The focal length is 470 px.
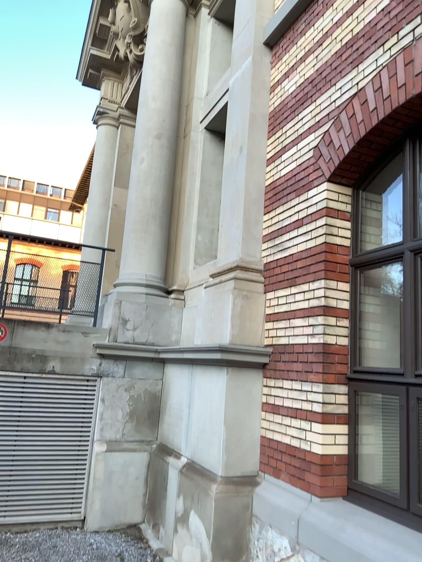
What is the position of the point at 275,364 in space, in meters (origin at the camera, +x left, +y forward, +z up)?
(-0.55, 3.94, -0.76)

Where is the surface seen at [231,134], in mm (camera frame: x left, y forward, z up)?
(-221, 4996, 1513)

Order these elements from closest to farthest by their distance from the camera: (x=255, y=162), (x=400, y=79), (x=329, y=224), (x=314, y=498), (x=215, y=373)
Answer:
(x=400, y=79), (x=314, y=498), (x=329, y=224), (x=215, y=373), (x=255, y=162)

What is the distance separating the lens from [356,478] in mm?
3430

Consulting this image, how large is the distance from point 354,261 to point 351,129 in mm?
979

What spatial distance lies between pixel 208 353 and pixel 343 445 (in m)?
1.45

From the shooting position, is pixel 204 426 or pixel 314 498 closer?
pixel 314 498

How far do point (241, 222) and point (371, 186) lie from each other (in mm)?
1235

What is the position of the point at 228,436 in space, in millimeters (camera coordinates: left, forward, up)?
(-157, 3977, -1383)

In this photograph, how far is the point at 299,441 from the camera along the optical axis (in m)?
3.52

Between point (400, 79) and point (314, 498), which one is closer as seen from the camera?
point (400, 79)

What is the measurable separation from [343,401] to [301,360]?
493 mm

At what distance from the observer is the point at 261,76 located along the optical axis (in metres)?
4.71

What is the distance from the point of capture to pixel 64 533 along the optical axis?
4770mm

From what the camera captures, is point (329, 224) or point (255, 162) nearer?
point (329, 224)

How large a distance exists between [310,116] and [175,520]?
3806mm

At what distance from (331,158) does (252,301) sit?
1.41 metres

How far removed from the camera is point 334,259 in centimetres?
360

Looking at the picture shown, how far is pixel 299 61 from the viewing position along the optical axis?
4305 millimetres

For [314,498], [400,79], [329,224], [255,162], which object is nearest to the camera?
[400,79]

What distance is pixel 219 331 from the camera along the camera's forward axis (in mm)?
4238

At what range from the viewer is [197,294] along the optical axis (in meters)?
4.75

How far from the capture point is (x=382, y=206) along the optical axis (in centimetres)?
392
